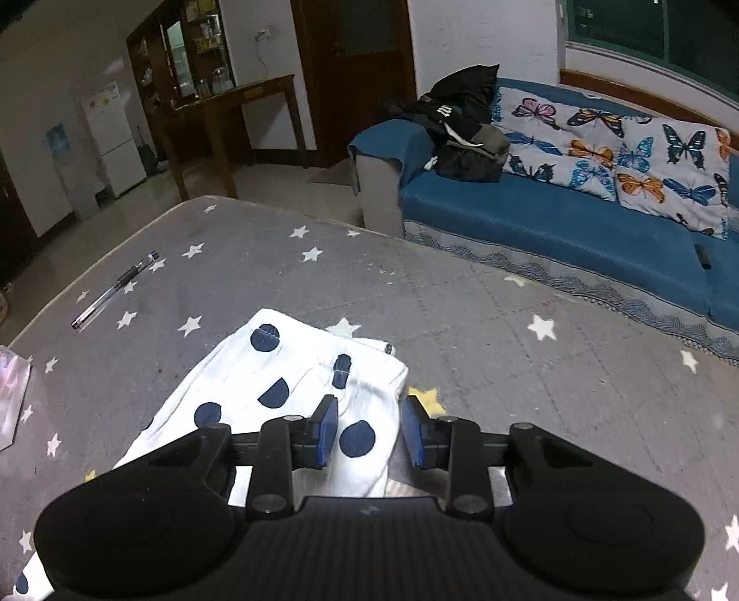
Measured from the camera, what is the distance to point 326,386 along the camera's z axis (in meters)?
0.181

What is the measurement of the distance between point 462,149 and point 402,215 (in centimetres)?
35.4

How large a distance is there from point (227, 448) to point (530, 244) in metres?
1.034

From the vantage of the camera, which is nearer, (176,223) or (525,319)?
(525,319)

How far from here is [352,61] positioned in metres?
1.844

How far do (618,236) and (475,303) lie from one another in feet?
3.196

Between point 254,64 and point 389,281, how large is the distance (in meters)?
2.878

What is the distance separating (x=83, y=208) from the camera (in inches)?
118.13

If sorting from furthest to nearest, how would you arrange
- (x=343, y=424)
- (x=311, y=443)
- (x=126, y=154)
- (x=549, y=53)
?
(x=126, y=154), (x=549, y=53), (x=343, y=424), (x=311, y=443)

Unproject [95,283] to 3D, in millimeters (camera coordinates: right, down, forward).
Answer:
(-382, -52, 366)

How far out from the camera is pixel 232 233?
1.264ft

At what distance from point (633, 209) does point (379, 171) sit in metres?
0.995

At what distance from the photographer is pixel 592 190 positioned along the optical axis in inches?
41.36

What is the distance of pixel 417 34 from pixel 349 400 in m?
2.038

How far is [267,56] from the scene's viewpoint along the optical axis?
197.8cm

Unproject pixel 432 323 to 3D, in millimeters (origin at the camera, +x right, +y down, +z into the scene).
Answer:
(45, 2, 243)

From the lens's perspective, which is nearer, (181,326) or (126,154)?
(181,326)

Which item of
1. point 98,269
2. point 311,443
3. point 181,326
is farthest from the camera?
point 98,269

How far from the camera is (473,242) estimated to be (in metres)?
1.057

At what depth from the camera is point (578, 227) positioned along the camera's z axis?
0.906 metres

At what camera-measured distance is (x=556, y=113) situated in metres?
1.120

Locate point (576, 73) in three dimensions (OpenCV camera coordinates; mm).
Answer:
(1114, -1331, 1233)

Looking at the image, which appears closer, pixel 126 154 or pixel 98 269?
pixel 98 269
